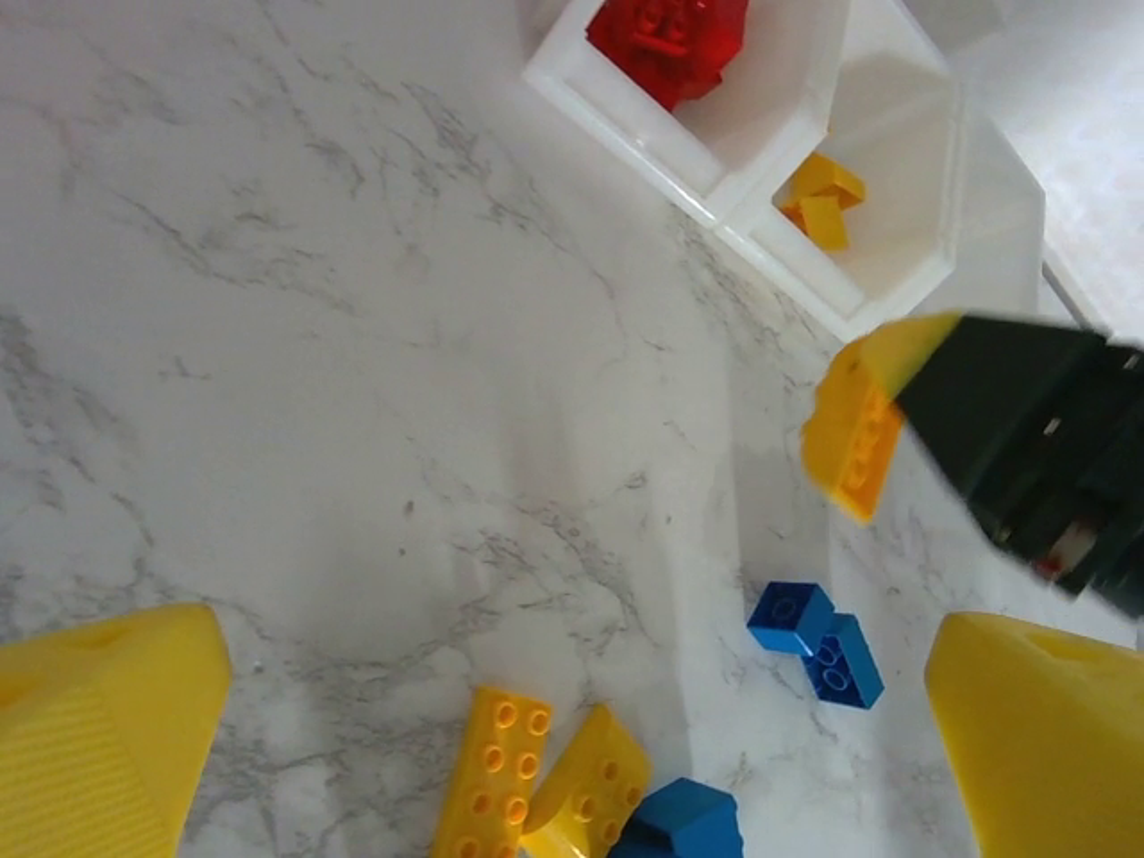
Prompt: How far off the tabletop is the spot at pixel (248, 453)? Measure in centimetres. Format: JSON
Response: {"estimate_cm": 0.0}

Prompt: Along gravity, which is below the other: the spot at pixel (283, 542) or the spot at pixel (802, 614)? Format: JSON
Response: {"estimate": "spot at pixel (283, 542)"}

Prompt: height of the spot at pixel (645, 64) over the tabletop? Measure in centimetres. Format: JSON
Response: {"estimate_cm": 2.6}

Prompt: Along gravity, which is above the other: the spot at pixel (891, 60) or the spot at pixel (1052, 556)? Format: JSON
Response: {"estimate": "spot at pixel (1052, 556)"}

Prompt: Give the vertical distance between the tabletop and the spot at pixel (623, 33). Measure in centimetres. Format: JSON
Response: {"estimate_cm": 3.4}

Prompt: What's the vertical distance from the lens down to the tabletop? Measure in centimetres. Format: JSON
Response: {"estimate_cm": 25.7}

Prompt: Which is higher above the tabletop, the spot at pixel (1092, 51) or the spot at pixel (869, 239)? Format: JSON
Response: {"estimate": "spot at pixel (1092, 51)"}

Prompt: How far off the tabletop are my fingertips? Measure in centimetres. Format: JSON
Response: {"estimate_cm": 17.7}

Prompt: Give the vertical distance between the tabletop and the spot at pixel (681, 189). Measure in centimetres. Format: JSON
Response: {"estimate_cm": 3.2}

